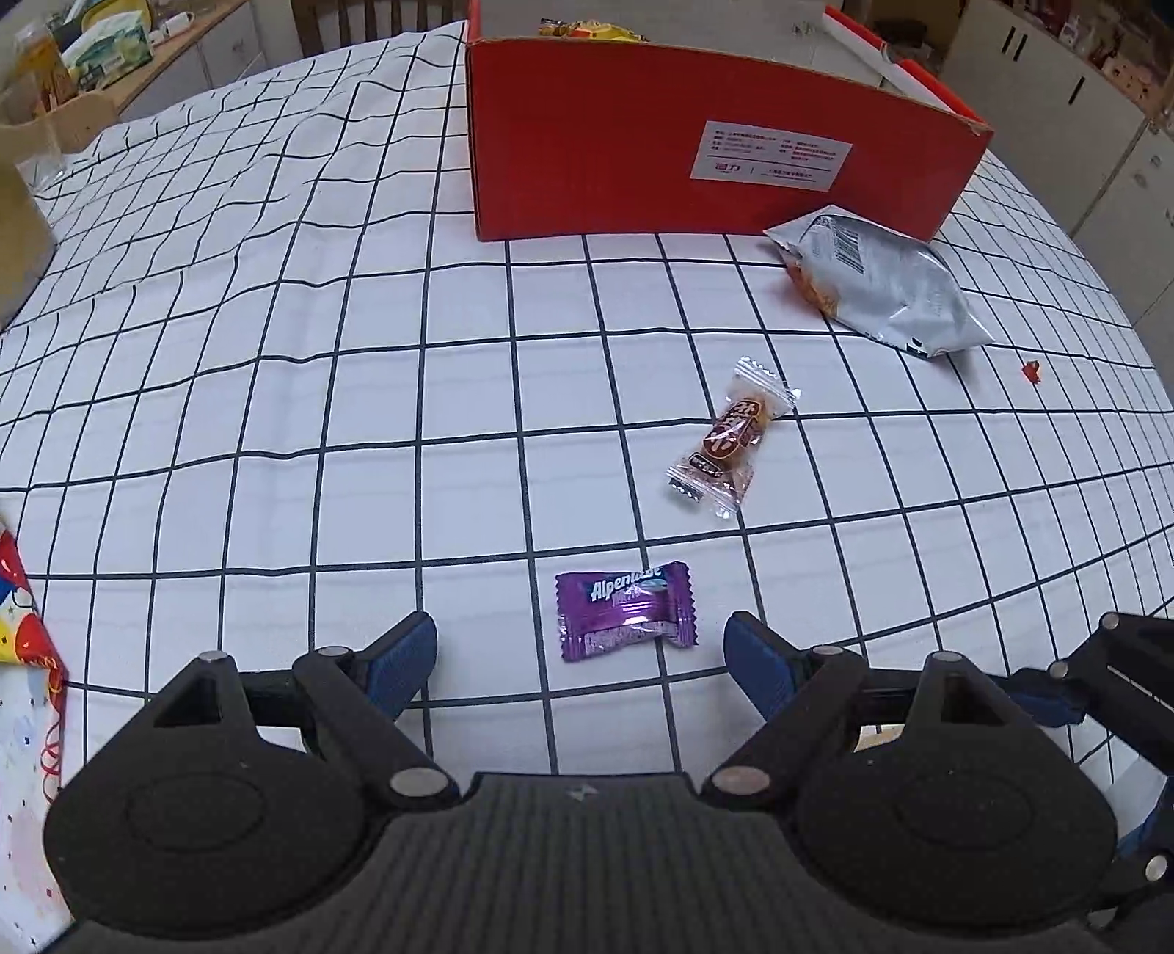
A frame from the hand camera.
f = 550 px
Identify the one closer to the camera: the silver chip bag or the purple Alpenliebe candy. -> the purple Alpenliebe candy
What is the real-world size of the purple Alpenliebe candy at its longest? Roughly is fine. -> about 4 centimeters
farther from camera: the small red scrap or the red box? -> the small red scrap
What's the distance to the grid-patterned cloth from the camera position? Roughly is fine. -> about 21 centimeters
